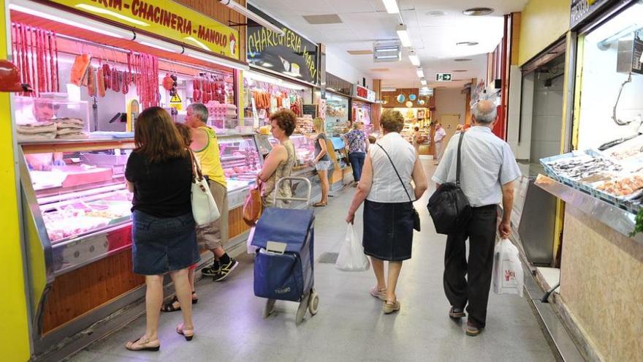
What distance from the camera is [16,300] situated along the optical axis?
2662mm

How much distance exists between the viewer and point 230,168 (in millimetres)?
5816

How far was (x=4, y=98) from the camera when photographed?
2598 millimetres

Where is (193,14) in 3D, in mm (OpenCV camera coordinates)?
(-1424, -1861, 5141)

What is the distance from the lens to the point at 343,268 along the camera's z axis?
146 inches

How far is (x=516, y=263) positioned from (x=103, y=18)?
12.2 feet

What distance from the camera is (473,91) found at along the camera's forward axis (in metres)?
18.6

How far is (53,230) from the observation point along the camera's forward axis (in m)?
2.98

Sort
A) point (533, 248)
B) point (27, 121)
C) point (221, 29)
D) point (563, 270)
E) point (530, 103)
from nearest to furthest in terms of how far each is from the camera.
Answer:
point (27, 121)
point (563, 270)
point (533, 248)
point (221, 29)
point (530, 103)

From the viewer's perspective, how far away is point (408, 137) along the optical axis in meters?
22.8

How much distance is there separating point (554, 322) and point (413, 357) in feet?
4.21

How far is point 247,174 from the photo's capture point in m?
5.98

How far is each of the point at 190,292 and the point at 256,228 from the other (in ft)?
2.09

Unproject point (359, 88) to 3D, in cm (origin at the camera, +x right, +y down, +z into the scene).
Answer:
(126, -310, 1539)

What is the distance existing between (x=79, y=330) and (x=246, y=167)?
3.27 m

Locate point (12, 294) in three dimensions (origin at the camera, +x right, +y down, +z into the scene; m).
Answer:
(-1.77, 0.65, 2.64)

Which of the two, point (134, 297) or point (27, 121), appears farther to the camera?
point (134, 297)

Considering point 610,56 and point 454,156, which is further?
point 610,56

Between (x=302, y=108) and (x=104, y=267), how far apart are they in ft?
22.9

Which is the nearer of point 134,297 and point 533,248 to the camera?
point 134,297

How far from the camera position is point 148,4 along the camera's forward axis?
4.36 metres

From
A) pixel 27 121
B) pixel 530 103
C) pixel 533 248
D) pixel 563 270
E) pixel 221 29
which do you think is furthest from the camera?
pixel 530 103

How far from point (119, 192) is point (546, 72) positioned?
654 centimetres
